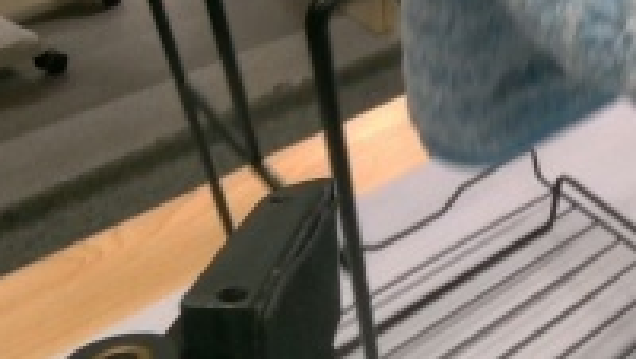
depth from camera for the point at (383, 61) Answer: about 174.8 cm
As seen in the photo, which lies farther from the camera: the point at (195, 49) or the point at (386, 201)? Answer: the point at (195, 49)
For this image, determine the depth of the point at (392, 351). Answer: about 37.5 cm
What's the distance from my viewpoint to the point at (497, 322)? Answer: about 38.0 cm
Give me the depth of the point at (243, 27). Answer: about 188.3 cm
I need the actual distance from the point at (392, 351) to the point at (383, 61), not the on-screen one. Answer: about 143.3 cm
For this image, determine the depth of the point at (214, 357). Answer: about 7.2 cm
